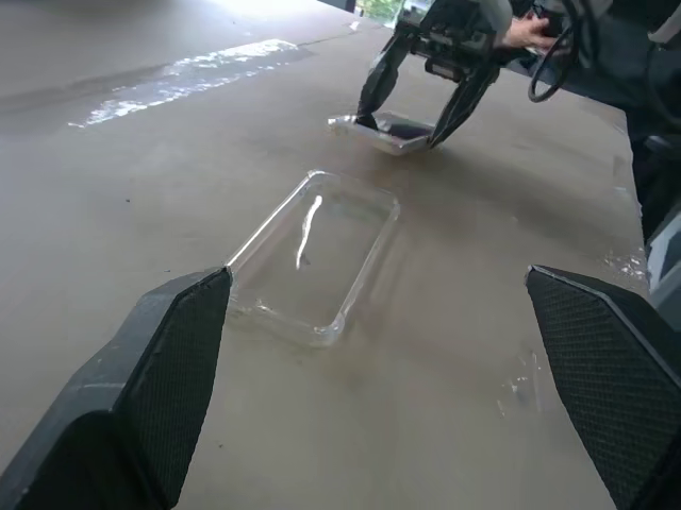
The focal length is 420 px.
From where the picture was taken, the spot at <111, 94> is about 28.6 cm away.
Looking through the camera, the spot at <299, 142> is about 29.6 cm away.
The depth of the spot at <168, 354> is 6.7 cm.
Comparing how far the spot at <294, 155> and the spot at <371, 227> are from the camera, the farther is the spot at <294, 155>.
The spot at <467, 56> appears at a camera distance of 29.5 cm.
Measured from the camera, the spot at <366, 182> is 27.6 cm away.
